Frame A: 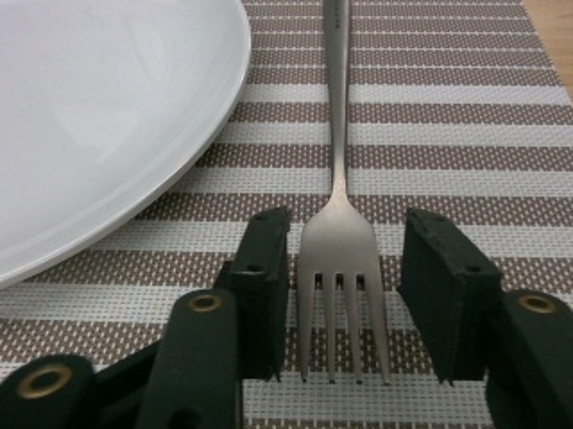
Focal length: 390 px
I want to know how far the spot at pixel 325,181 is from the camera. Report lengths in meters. 0.133m
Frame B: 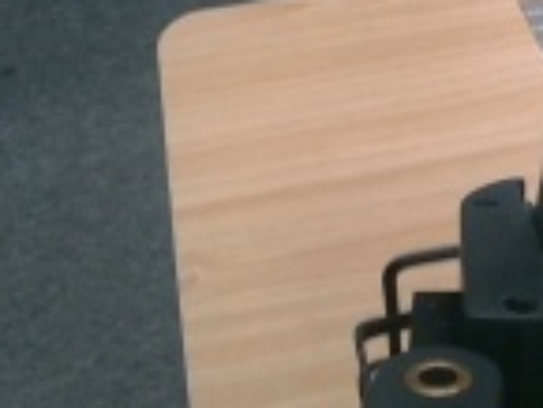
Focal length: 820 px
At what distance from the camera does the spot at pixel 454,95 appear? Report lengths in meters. 0.392m
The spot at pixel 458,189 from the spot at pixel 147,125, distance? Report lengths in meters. 0.927m
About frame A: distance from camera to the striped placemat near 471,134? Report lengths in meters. 0.140m
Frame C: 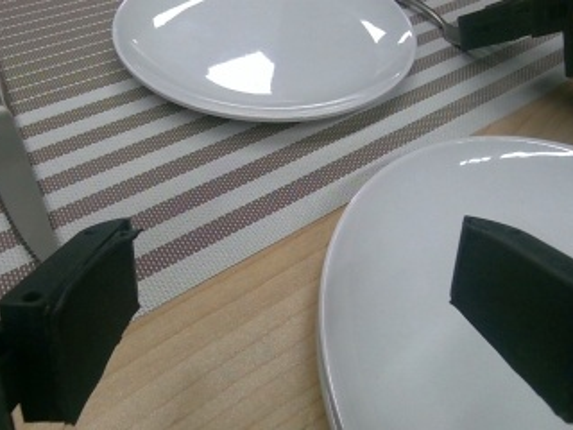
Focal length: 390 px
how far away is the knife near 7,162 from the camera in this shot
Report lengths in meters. 0.185m
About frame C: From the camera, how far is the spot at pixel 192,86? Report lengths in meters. 0.224m
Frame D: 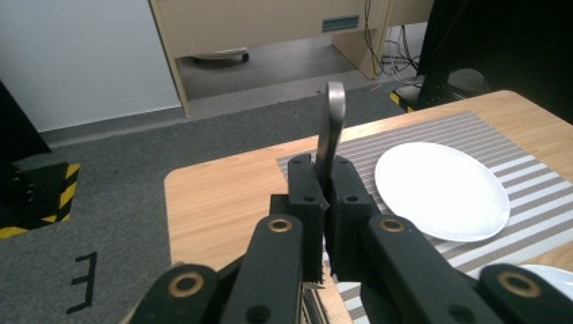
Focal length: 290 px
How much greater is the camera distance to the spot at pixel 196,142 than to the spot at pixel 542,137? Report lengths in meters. 0.853m
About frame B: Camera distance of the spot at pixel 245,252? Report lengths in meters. 0.354m
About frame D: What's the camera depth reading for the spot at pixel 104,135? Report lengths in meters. 1.456m
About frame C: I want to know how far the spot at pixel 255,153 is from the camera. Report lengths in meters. 0.212m
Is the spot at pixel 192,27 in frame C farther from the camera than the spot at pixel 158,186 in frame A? yes
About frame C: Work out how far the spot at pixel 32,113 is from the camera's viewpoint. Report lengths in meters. 0.213m
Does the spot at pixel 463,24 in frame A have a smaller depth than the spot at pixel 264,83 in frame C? yes
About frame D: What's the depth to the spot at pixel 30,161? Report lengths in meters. 1.337m
